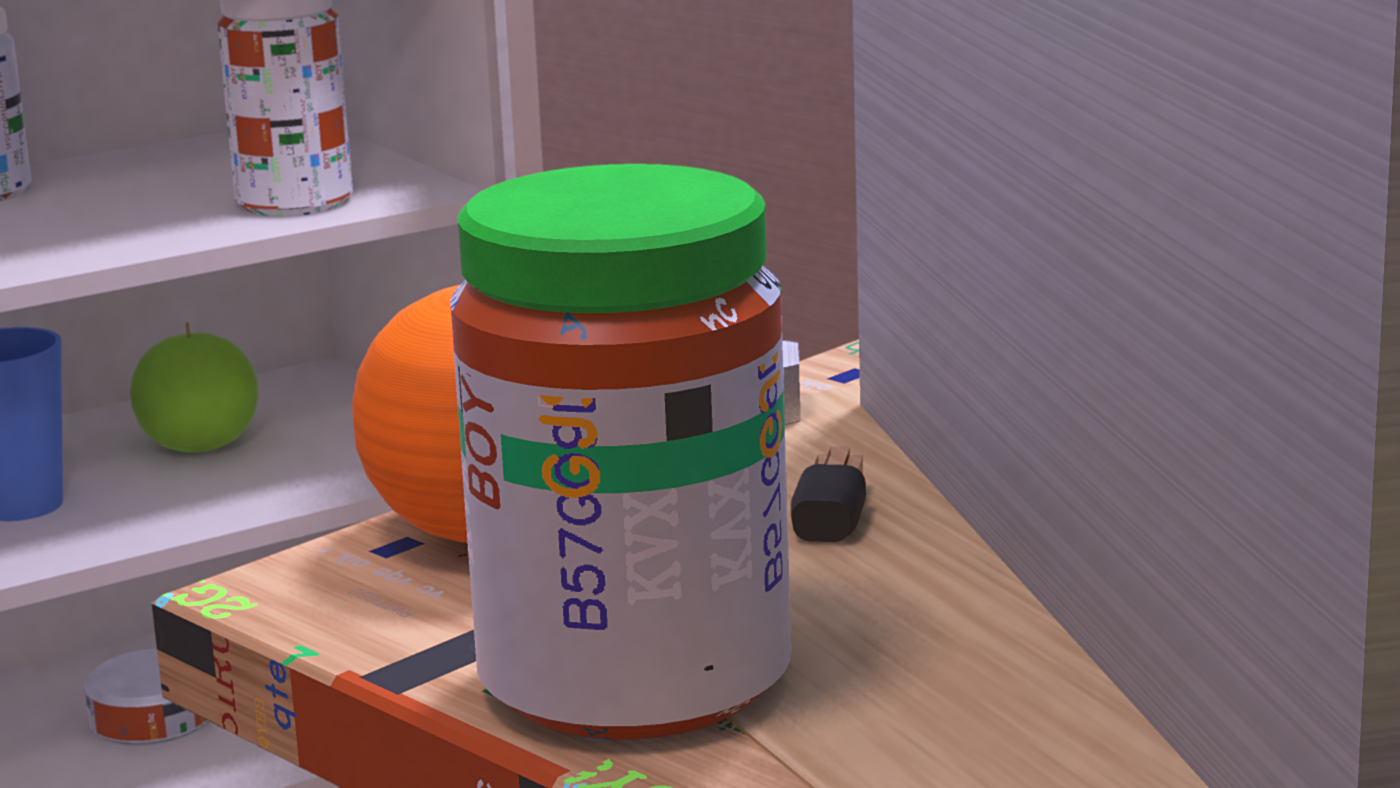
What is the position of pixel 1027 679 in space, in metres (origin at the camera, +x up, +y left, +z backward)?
(-0.062, -0.071, -0.567)

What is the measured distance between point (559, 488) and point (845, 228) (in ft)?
12.27

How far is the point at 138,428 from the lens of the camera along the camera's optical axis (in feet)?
5.89

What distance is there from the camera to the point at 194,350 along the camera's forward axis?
1.71m

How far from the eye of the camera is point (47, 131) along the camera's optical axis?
1.77 m

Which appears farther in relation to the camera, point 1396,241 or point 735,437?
point 735,437

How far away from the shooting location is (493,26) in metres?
1.61

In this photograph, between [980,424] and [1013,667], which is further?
[980,424]

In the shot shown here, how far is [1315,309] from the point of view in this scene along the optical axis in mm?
447

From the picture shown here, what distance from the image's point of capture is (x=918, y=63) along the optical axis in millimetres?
649

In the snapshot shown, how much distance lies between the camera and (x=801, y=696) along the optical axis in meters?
0.56

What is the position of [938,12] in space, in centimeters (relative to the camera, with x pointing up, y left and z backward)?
(9.2, -5.7, -62.9)

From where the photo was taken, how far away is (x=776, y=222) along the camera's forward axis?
4293mm

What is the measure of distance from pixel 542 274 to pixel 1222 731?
160 mm

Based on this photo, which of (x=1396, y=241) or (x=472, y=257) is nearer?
(x=1396, y=241)

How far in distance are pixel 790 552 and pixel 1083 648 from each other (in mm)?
88

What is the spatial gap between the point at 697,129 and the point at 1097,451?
4.40 m

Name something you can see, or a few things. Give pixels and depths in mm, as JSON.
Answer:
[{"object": "plug", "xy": [829, 497], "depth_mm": 639}]
